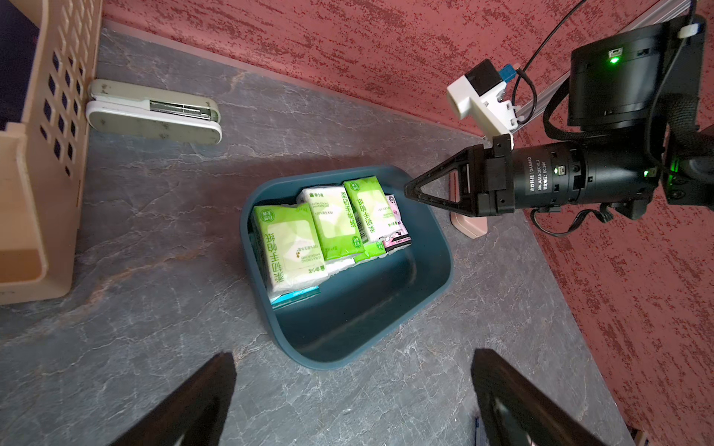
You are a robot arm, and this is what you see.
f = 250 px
(1) Find which of the spot at (127, 258) and the spot at (495, 254) lies farther from the camera.
Solution: The spot at (495, 254)
(2) Ranking the spot at (81, 167) and the spot at (533, 411) by distance from the camera, which comes out farther?
Solution: The spot at (81, 167)
(3) Compute the depth of the spot at (634, 170) in camera coordinates.
Solution: 20.1cm
(4) Find the distance between the spot at (482, 100) and the camera.
Solution: 25.0cm
(5) Depth reading at the spot at (237, 279)?
Solution: 24.6cm
(6) Compute the norm of the vector from the spot at (533, 411) to the spot at (127, 258).
Solution: 27.6cm
